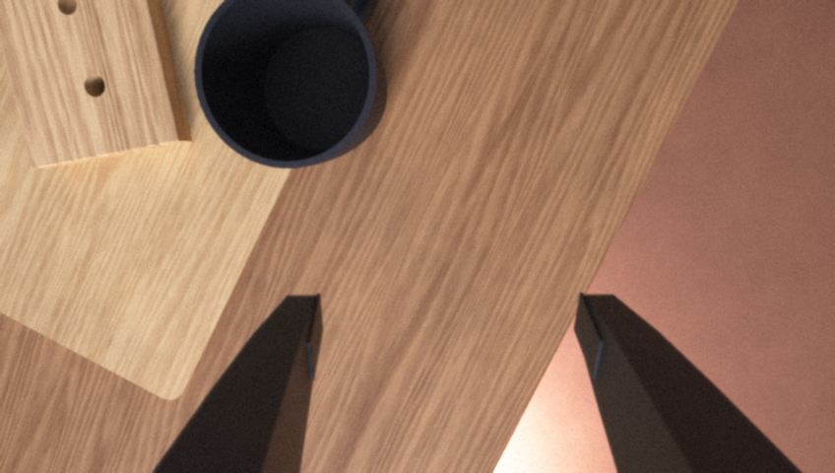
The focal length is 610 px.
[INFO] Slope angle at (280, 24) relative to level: 85 degrees
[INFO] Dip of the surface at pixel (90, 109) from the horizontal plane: 0 degrees
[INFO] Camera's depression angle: 81 degrees
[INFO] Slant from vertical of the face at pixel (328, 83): 90 degrees
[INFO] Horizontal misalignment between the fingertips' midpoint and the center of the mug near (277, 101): 9 cm
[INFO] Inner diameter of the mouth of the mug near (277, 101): 7 cm
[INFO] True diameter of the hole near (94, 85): 1 cm
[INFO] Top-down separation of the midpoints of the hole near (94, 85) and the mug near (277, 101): 11 cm
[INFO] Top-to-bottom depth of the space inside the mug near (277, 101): 6 cm
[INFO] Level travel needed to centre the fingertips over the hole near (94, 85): 19 cm
